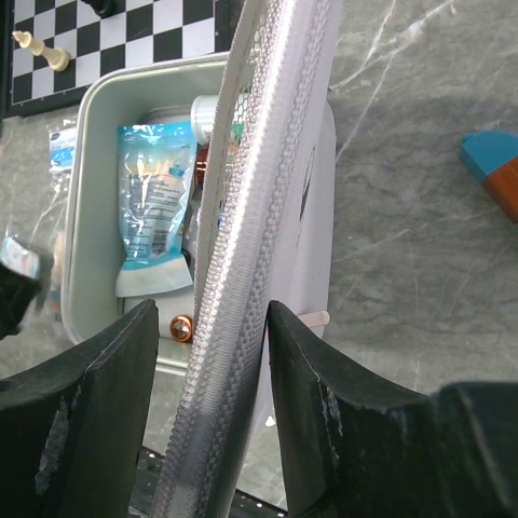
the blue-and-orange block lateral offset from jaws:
19.7 cm right
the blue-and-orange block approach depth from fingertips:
16.1 cm
